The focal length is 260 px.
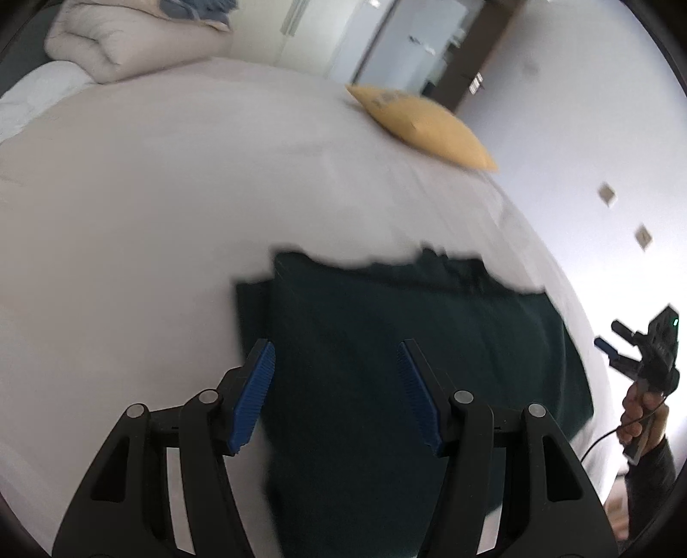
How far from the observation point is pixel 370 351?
204 mm

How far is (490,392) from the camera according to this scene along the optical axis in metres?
0.216

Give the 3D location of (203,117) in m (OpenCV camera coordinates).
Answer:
(-0.243, -0.292, 0.375)

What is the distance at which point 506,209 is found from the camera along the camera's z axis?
686 mm

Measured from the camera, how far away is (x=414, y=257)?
1.066 feet

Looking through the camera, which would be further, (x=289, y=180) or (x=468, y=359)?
(x=289, y=180)

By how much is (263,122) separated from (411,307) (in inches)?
16.89

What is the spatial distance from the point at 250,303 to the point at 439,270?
0.726 ft

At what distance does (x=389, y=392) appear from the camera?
185 mm

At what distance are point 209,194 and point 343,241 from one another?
161mm

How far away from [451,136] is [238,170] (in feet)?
2.071

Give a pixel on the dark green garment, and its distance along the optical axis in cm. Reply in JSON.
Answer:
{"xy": [408, 326], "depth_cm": 23.3}

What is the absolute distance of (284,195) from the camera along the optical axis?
308 millimetres

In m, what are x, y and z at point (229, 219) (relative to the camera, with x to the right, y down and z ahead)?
(-0.110, -0.060, 0.251)

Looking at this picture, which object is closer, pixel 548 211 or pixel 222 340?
pixel 222 340

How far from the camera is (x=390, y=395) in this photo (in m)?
0.184

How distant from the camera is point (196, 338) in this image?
0.555 feet

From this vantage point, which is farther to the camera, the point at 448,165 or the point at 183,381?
the point at 448,165

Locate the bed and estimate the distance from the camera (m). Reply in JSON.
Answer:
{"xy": [171, 192], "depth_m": 0.241}
